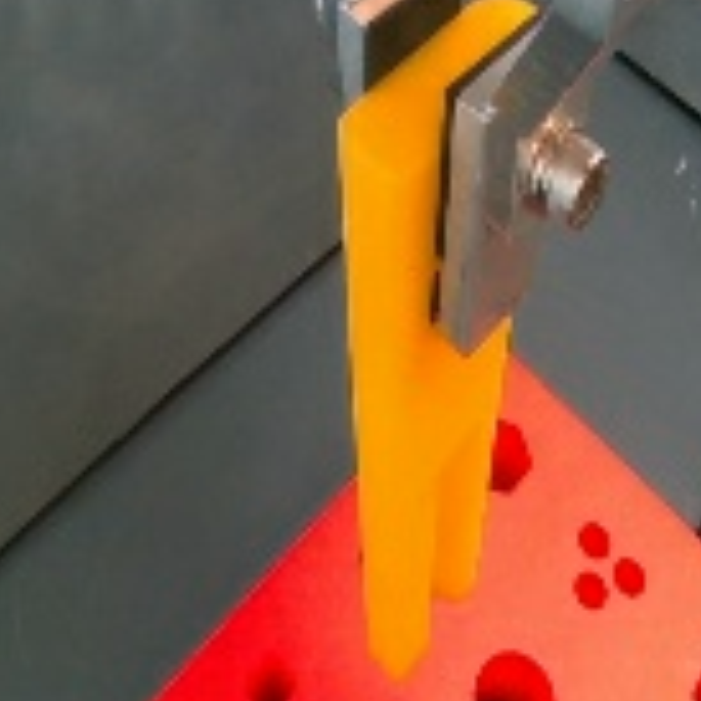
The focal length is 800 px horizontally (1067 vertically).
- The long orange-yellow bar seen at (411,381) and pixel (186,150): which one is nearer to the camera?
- the long orange-yellow bar seen at (411,381)
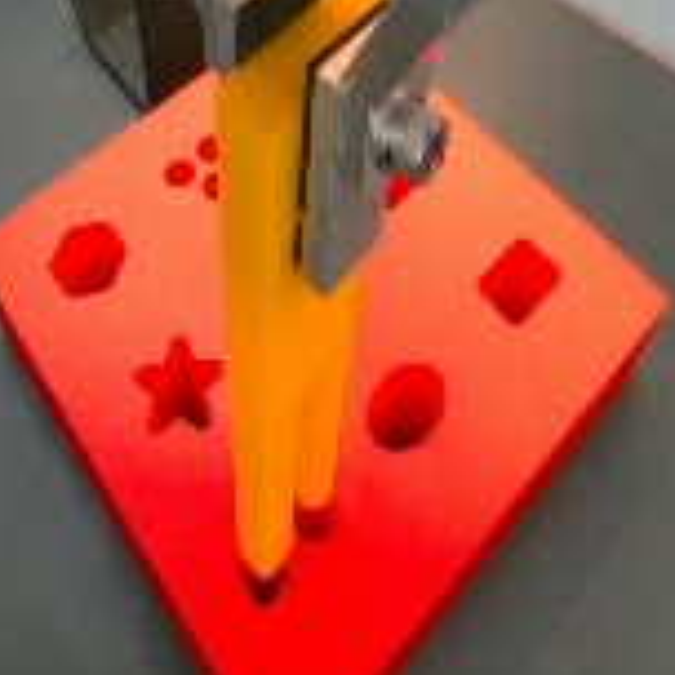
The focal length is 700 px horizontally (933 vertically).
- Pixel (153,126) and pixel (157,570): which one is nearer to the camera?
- pixel (157,570)
